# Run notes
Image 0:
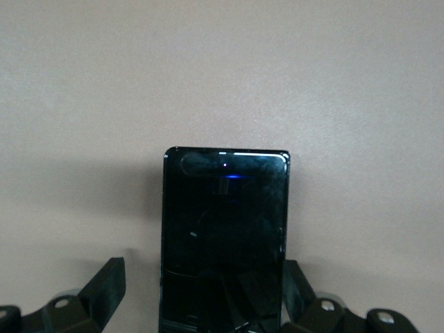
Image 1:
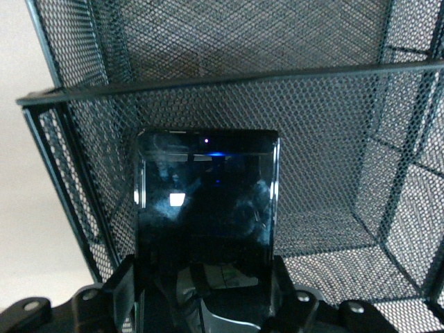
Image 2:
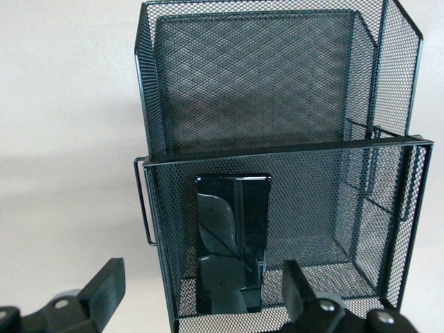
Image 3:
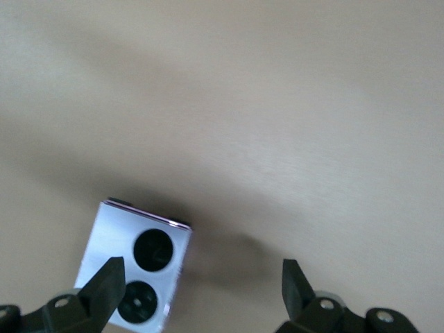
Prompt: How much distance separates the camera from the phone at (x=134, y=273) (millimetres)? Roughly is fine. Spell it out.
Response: One hundred ninety millimetres.

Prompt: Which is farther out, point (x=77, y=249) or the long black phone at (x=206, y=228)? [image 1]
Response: Point (x=77, y=249).

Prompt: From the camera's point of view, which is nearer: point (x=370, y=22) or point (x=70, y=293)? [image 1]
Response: Point (x=370, y=22).

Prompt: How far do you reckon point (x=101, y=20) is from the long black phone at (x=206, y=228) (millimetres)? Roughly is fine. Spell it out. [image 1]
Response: One hundred sixty-nine millimetres.

